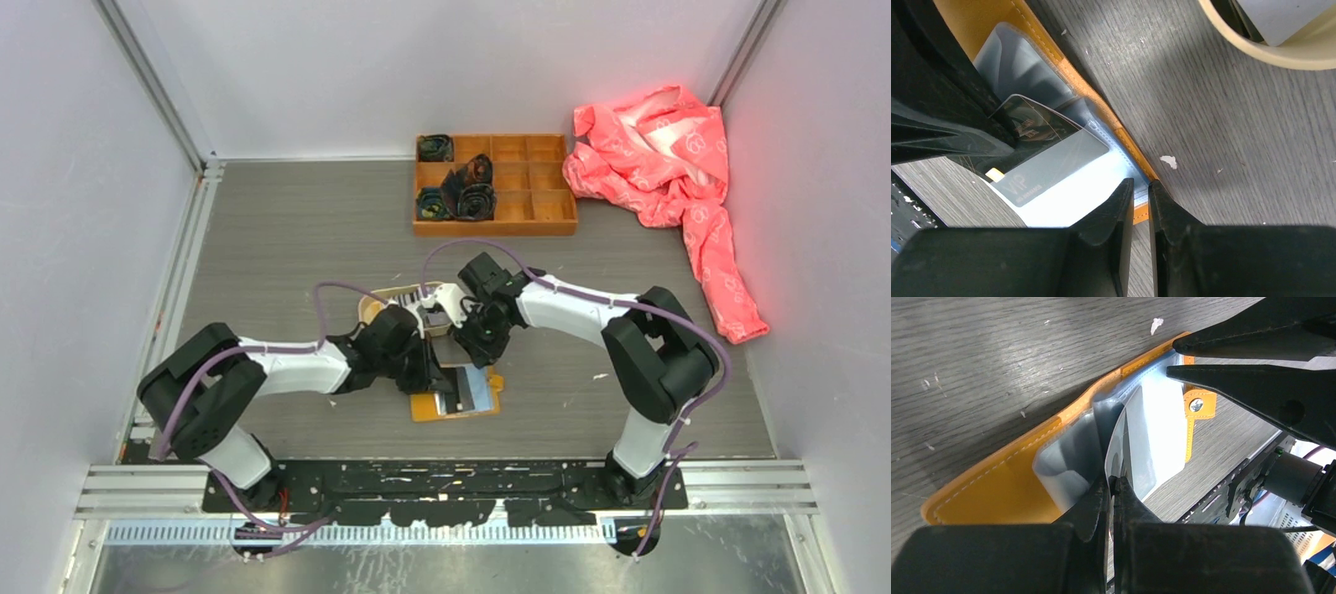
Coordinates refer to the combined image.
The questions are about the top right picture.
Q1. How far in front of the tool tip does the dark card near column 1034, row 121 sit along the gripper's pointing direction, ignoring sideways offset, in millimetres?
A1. 10 millimetres

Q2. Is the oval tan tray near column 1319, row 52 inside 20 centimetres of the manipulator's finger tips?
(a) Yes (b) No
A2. a

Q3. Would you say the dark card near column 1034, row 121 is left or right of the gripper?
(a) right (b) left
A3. b

